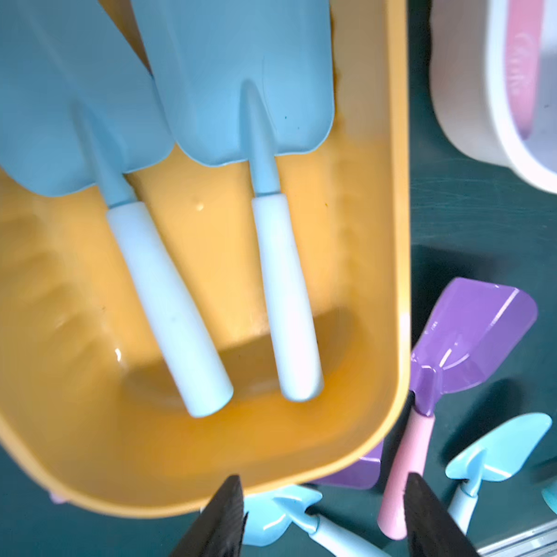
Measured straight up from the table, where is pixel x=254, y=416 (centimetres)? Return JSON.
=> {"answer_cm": 2.2}
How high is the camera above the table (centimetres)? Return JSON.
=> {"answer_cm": 16.9}
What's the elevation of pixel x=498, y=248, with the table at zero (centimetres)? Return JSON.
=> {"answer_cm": 0.0}
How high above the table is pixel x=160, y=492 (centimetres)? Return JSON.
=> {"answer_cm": 5.7}
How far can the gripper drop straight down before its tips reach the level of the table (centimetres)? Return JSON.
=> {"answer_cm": 10.6}
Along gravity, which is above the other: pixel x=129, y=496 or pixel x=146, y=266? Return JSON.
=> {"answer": "pixel x=129, y=496"}
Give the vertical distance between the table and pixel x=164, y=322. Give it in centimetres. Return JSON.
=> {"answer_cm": 2.3}
